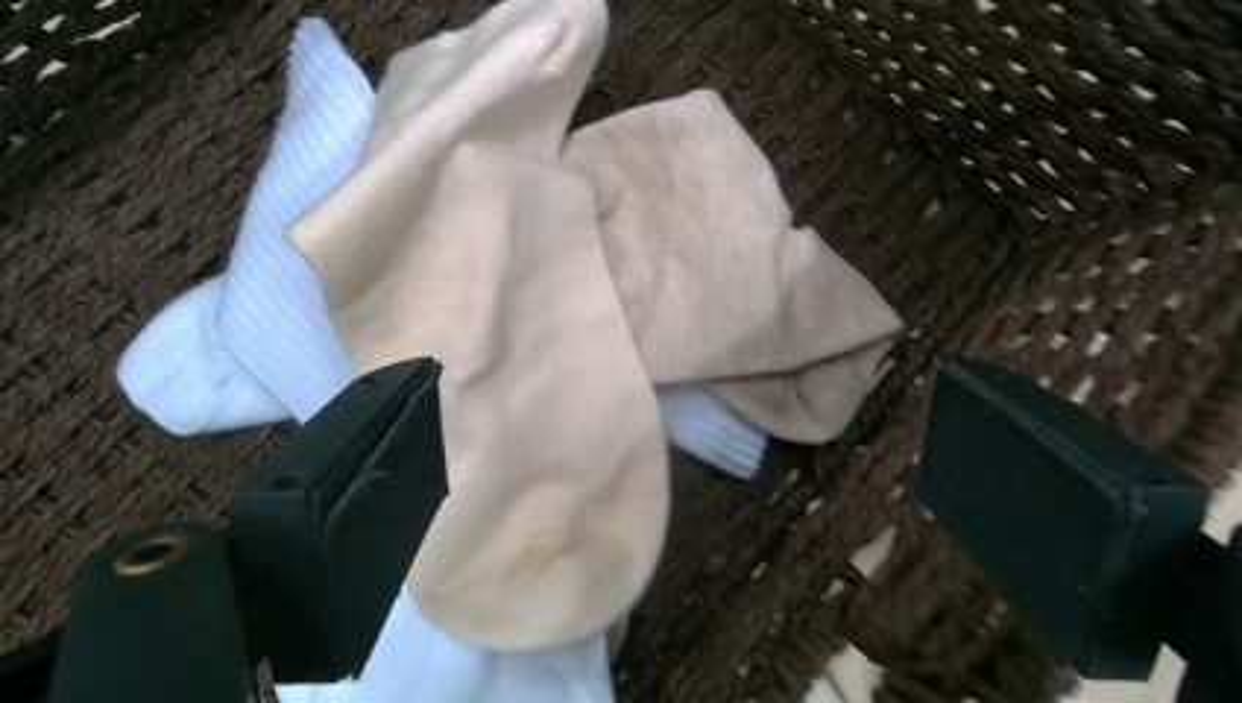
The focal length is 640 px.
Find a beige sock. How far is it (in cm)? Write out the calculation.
Pixel: (760, 317)
Edge pixels: (592, 123), (839, 428)
Size in the image = sqrt((839 - 592)**2 + (428 - 123)**2) = 392 px
Actual size ~ 11.8 cm
Distance = focal length * actual size / size in the image = 640 * 11.8 / 392 = 19.3 cm
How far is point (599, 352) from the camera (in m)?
0.18
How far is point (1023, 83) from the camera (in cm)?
17.3
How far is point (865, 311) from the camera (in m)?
0.19
